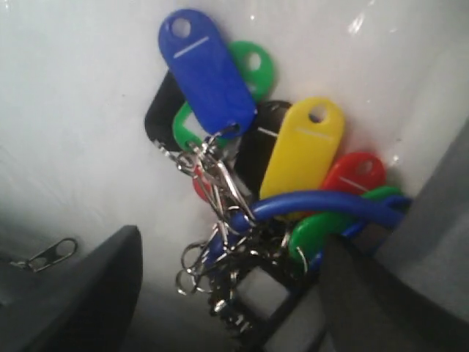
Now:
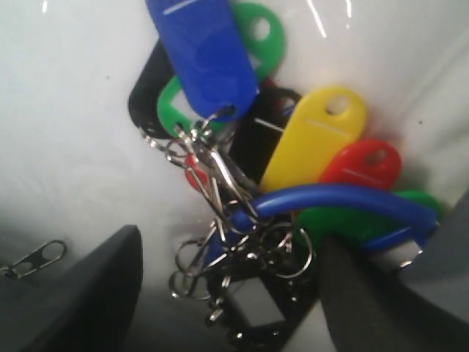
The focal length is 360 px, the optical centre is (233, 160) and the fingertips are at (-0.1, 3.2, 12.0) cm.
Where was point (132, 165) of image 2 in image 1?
[147, 174]
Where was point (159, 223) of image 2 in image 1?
[168, 228]
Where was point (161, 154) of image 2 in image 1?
[173, 163]
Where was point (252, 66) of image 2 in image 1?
[248, 91]
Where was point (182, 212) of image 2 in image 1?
[189, 218]
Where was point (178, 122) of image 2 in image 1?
[190, 140]
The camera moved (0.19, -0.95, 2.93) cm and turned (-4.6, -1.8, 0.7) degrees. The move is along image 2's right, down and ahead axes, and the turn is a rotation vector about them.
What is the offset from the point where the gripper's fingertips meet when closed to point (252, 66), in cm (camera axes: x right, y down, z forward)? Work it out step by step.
In image 1: (248, 91)
Lens distortion: small
Corrected for the turn = (248, 91) rotated by (4.6, 1.8, -0.7) degrees = (259, 60)
Shift in x = 259 - 252 = 7 px, too small to triangulate
Depth by eye ≈ 10.8 cm
Right of the camera = (x - centre x) * depth / focal length = (252 - 233) * 10.8 / 360 = 0.6 cm
Down from the camera = (y - centre y) * depth / focal length = (66 - 160) * 10.8 / 360 = -2.8 cm
From the fingertips = (right, down, depth) - fingertips = (0.6, -2.8, 10.8) - (-0.1, 3.2, 12.0) = (0.7, -6.0, -1.2) cm
Is that point where the fingertips would close? no
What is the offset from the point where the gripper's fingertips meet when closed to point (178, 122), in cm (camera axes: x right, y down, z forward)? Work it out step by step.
In image 1: (190, 140)
Lens distortion: small, but the parallax is too slight for a reliable depth
Depth by eye ≈ 11.5 cm
Right of the camera = (x - centre x) * depth / focal length = (178 - 233) * 11.5 / 360 = -1.8 cm
Down from the camera = (y - centre y) * depth / focal length = (122 - 160) * 11.5 / 360 = -1.2 cm
From the fingertips = (right, down, depth) - fingertips = (-1.8, -1.2, 11.5) - (-0.1, 3.2, 12.0) = (-1.7, -4.4, -0.5) cm
Is that point where the fingertips would close? no
